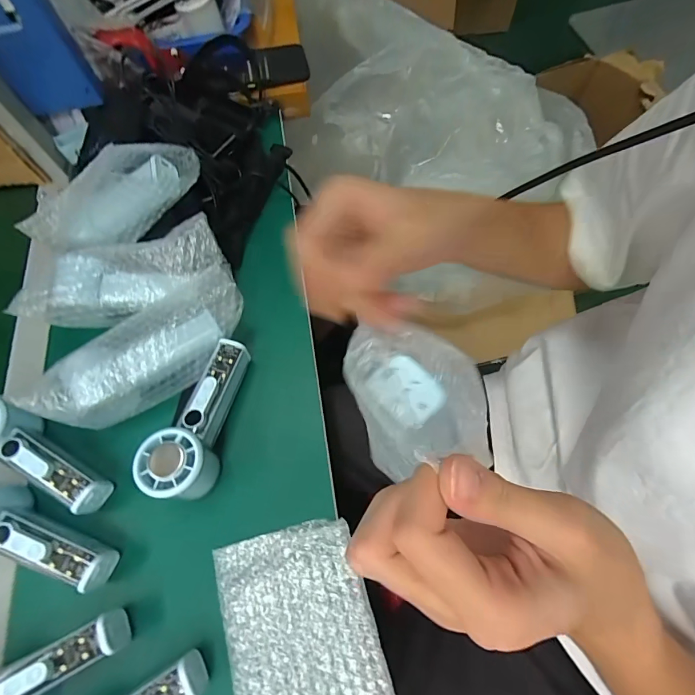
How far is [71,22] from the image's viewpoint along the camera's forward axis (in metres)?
0.443

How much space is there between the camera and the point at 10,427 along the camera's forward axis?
1.157 ft

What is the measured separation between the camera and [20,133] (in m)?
0.457

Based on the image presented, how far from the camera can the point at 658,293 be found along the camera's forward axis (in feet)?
0.806

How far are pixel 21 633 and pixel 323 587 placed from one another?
282 millimetres

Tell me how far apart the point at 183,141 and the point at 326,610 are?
1.682ft

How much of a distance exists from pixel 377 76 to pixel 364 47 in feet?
0.176

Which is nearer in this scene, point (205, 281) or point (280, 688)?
point (280, 688)

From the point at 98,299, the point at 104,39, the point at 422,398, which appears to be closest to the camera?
the point at 422,398

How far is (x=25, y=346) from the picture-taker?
0.375 meters

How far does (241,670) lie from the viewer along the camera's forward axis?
30.9 centimetres

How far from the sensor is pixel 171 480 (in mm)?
316

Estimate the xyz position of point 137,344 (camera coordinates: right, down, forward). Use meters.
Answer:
(-0.195, -0.003, 0.353)

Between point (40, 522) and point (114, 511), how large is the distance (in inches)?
2.24

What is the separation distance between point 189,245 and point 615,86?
1177 mm

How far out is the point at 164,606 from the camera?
1.163 ft

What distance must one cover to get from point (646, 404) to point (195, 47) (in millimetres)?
696

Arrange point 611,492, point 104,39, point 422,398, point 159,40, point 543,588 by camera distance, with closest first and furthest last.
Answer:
point 543,588 → point 422,398 → point 611,492 → point 104,39 → point 159,40

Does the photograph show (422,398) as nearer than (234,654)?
Yes

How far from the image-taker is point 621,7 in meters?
1.418

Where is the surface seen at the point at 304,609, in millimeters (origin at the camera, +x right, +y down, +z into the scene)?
(-37, 224, 323)

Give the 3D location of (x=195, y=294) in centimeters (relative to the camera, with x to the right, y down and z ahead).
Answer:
(-15.0, -5.2, 37.4)

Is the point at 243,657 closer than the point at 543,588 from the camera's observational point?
No
